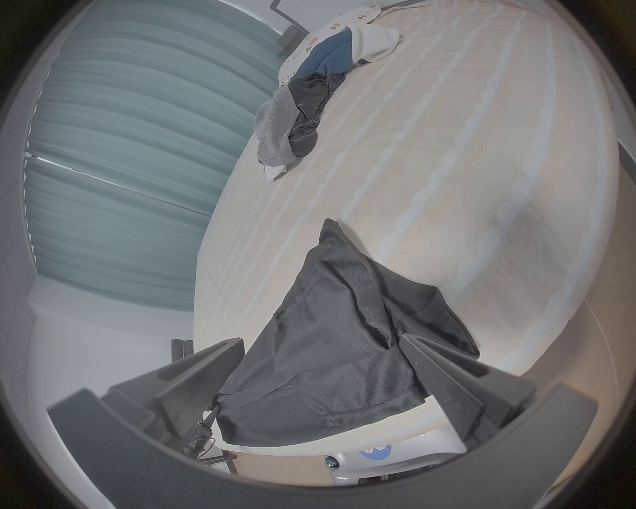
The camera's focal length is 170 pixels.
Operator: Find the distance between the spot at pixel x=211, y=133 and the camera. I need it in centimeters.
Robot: The depth is 105.3cm.
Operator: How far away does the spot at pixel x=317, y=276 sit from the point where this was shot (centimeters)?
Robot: 21.2cm or so.
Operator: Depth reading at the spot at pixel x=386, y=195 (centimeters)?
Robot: I'd say 18.2cm.
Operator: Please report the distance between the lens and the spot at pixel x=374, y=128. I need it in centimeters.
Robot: It's 21.5cm away.
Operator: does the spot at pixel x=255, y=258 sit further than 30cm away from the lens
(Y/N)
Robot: Y
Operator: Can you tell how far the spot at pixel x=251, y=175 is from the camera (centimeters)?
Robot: Somewhere near 61.6cm.
